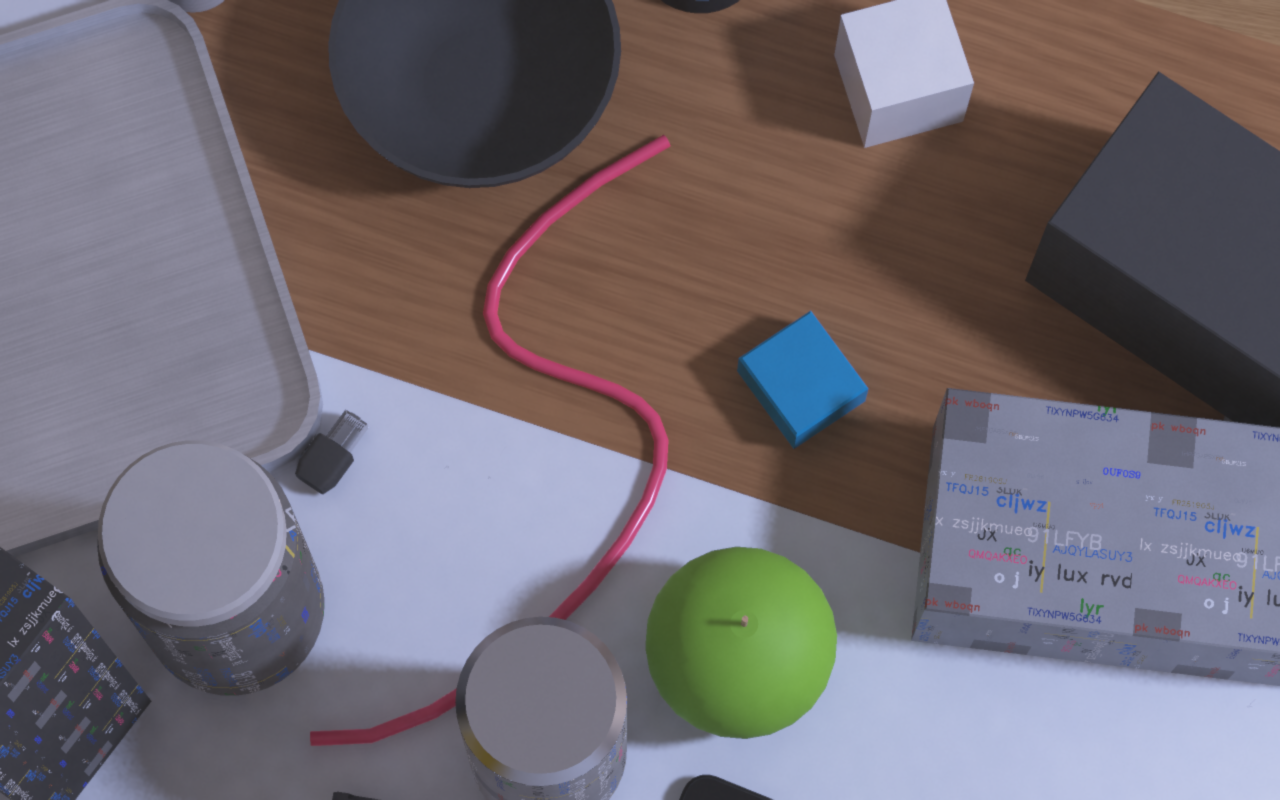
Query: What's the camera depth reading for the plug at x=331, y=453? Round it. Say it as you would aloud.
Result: Four feet
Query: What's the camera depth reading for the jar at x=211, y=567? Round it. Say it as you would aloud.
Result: Four feet
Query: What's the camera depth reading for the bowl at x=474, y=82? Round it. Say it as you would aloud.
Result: Five feet
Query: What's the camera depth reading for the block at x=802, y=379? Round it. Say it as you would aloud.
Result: Four feet
